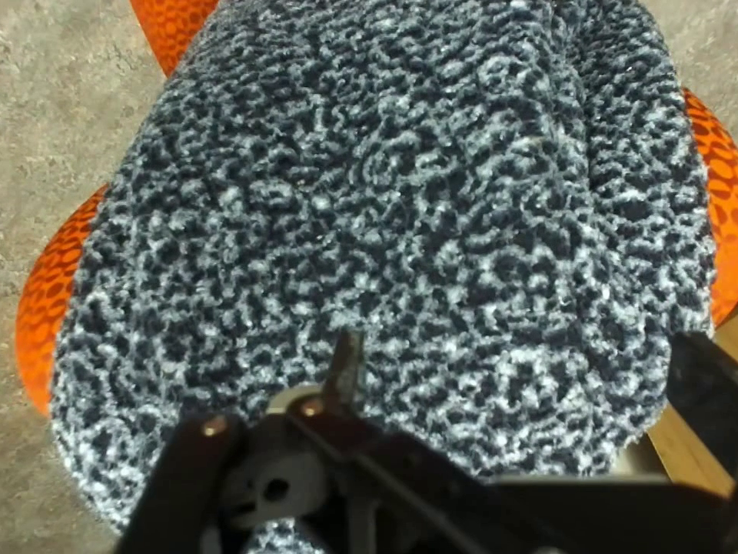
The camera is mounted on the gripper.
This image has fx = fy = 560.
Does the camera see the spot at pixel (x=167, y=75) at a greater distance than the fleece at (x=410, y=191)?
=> yes
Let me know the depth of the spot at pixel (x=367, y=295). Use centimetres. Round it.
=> 24
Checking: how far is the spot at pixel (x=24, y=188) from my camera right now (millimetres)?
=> 1312
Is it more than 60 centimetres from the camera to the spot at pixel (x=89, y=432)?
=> no
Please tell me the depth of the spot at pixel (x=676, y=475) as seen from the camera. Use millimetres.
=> 978
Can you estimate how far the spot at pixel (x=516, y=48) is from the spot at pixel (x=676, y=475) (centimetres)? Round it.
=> 99
